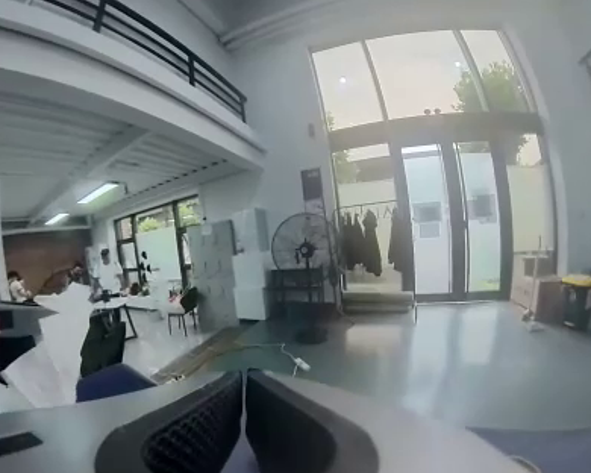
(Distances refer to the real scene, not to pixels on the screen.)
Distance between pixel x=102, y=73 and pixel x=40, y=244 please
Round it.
~511 cm

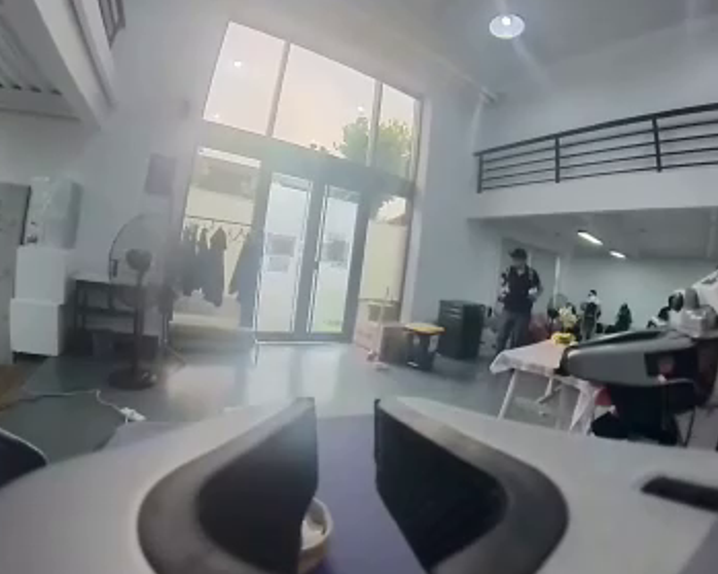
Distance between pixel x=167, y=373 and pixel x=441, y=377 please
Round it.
~310 cm

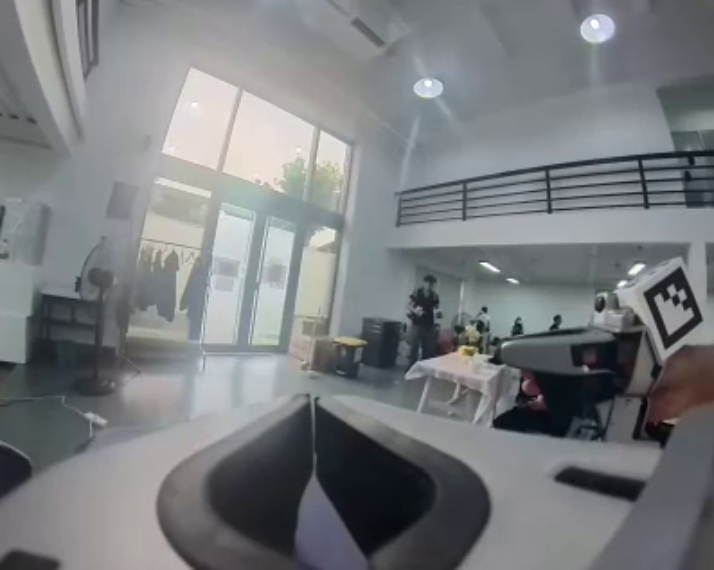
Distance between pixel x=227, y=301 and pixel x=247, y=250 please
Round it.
~85 cm

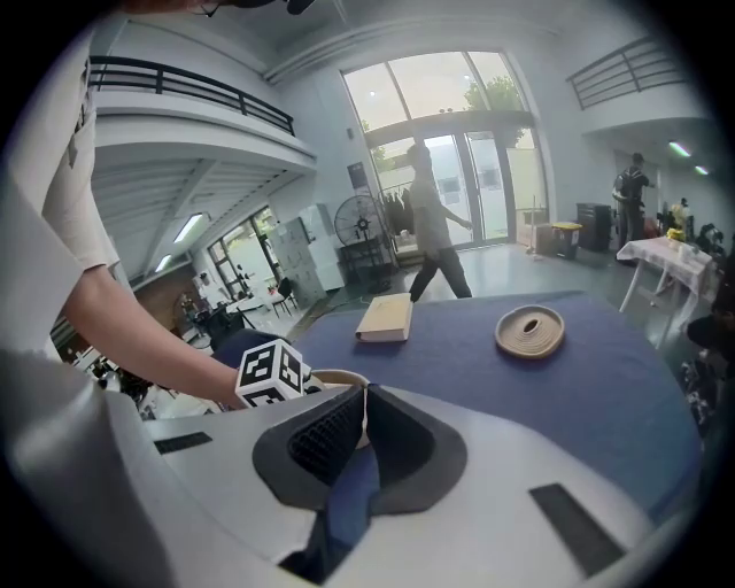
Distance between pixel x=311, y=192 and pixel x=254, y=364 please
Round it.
~371 cm

